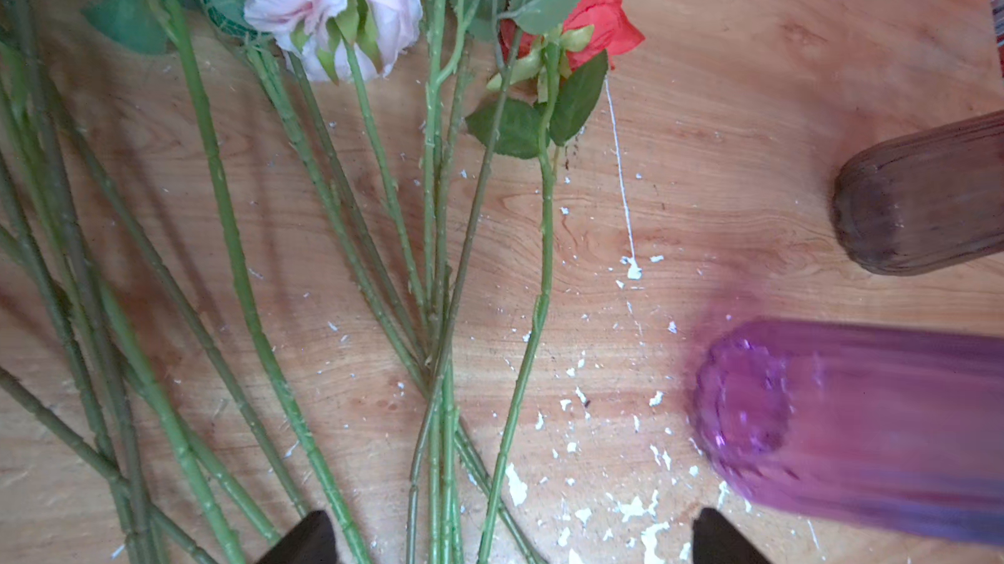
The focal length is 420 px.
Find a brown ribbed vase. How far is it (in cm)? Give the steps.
Position in the image: (971, 191)
Opposite edges: (956, 122), (992, 253)
Size in pixels = sqrt((992 - 956)^2 + (253 - 122)^2) = 136 px
Real size: about 9.0 cm
Distance from the camera = focal length * real size / size in pixels = 420 * 9.0 / 136 = 27.8 cm
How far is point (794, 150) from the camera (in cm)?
34.3
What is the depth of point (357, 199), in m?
0.213
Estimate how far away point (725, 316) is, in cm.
29.2
